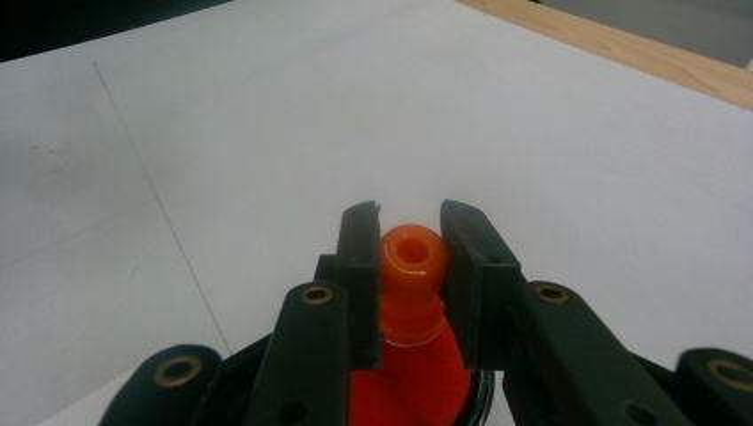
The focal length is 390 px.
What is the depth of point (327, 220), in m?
0.183
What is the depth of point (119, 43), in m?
0.329
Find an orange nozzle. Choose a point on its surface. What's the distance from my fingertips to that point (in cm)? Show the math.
Where the fingertips would meet: pixel (406, 235), depth ≈ 11.2 cm
Orange nozzle: pixel (414, 252), depth ≈ 9.6 cm
Forward = object depth − fingertip depth = 9.6 − 11.2 = -1.6 cm
Right of the fingertips ≈ 0.1 cm
Down from the fingertips ≈ 0.3 cm
Total distance = √(forward² + right² + down²) = √((-1.6)² + 0.1² + 0.3²) = 1.6 cm
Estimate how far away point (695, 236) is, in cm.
16.5
